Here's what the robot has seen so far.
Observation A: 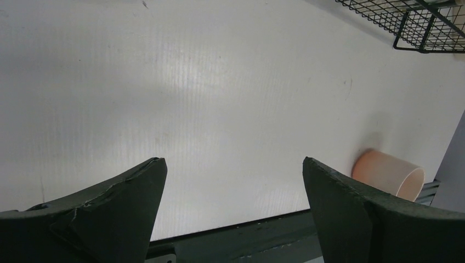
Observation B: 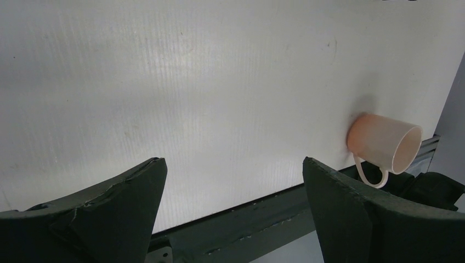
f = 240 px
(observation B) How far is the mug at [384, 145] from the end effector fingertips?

340 millimeters

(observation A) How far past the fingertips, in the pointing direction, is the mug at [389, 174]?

128 millimeters

